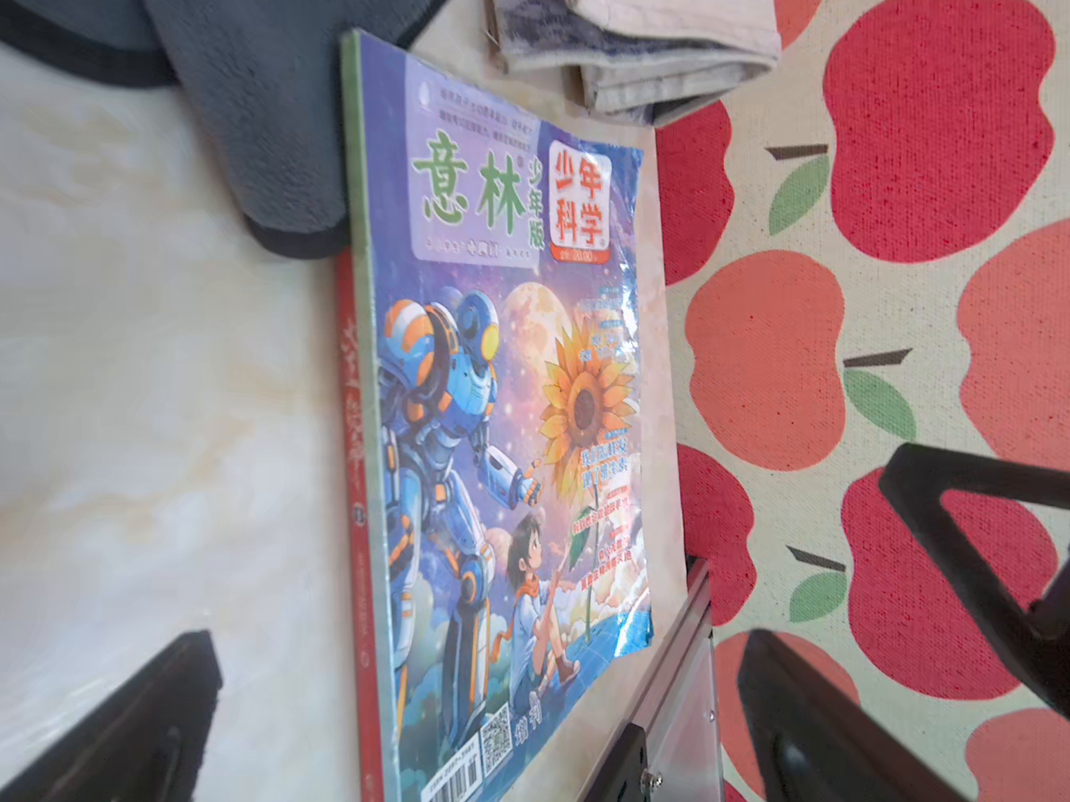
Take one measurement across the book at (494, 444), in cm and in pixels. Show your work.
Actual span ≈ 26.3 cm
Edges: (487, 92), (502, 795)
Apparent span = √((502 - 487)² + (795 - 92)²) = 703 px
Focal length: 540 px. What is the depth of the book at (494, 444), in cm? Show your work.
Distance from the camera = focal length × actual span / apparent span = 540 × 26.3 / 703 = 20.2 cm
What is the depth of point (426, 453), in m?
0.189
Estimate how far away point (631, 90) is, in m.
0.316
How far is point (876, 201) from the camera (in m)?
0.433
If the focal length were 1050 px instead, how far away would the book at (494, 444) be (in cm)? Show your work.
Distance from the camera = focal length × actual span / apparent span = 1050 × 26.3 / 703 = 39.3 cm
